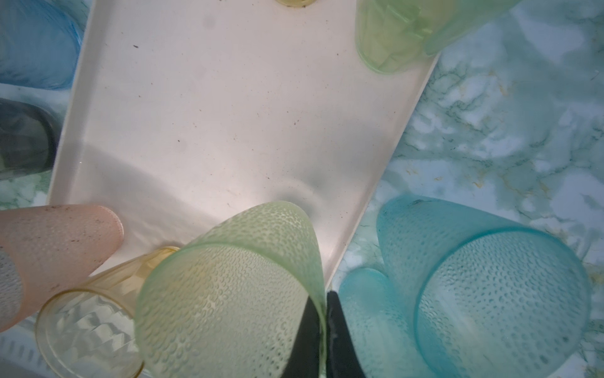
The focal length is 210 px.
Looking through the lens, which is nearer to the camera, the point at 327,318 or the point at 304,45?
the point at 327,318

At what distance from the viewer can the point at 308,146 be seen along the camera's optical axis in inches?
7.72

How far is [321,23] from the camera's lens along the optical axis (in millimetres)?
180

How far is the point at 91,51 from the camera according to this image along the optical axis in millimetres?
182

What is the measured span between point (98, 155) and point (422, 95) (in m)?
0.308

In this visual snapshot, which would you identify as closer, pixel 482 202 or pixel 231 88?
pixel 231 88

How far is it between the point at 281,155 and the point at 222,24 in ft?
0.374

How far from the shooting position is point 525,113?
0.644 feet

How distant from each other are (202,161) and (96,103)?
0.342 feet

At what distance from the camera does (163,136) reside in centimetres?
19.3

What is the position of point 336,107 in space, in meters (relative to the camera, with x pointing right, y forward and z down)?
(0.021, 0.191, -0.065)

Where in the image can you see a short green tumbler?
(225,294)

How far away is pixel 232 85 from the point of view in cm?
18.7

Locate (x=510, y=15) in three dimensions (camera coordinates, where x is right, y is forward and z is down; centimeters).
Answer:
(17.1, 18.4, -13.8)

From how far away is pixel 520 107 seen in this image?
19.6 cm

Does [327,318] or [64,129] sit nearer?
[327,318]

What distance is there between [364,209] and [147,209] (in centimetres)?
21.1

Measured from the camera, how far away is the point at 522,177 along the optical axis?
20.5 centimetres
